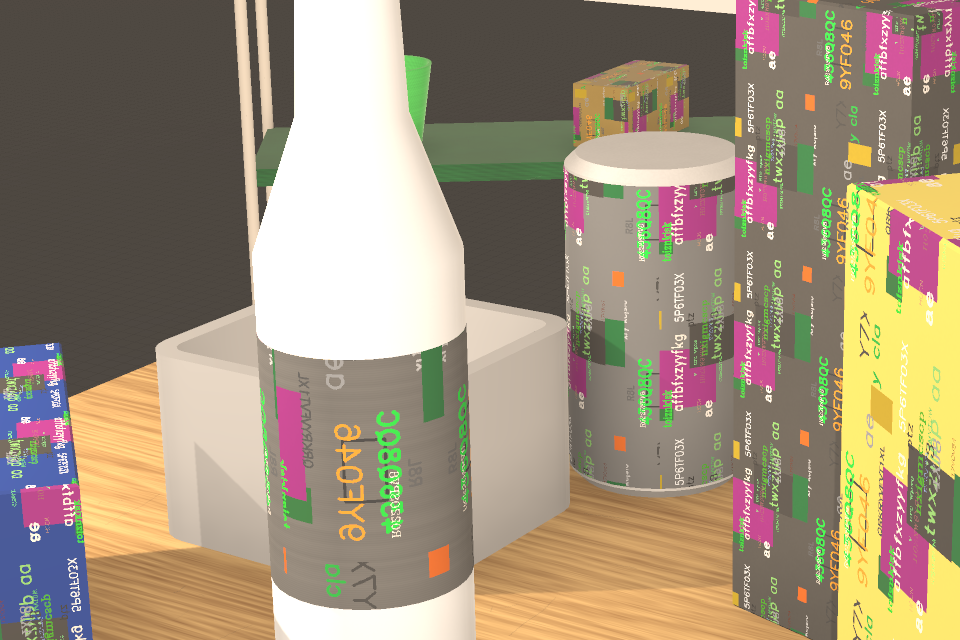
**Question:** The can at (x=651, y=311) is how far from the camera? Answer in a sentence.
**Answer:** That's 81.0 cm.

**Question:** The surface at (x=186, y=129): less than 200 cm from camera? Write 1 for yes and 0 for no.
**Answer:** 0

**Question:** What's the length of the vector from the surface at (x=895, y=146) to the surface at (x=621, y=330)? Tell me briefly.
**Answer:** About 18.7 cm apart.

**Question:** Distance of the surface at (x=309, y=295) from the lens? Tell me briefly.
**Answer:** Depth: 63.1 cm.

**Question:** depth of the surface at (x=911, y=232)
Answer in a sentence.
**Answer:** Its depth is about 47.0 cm.

